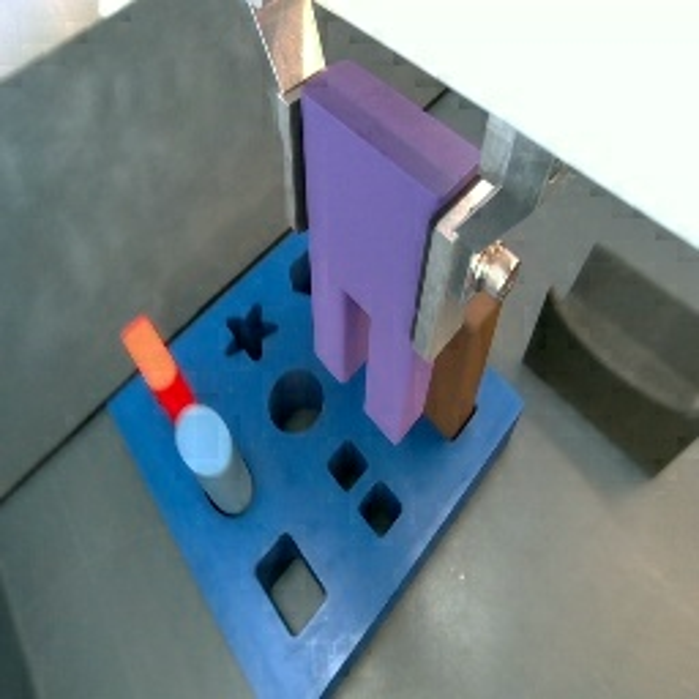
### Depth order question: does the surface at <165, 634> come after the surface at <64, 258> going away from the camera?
No

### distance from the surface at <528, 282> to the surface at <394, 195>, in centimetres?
34.1 cm

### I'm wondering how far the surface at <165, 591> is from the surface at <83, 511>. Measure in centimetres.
9.5 cm

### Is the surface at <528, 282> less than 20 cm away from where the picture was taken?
No

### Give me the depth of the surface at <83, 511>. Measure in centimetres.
35.4 cm

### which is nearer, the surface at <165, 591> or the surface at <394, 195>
The surface at <394, 195>

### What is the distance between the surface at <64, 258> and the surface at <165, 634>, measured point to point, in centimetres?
25.3 cm

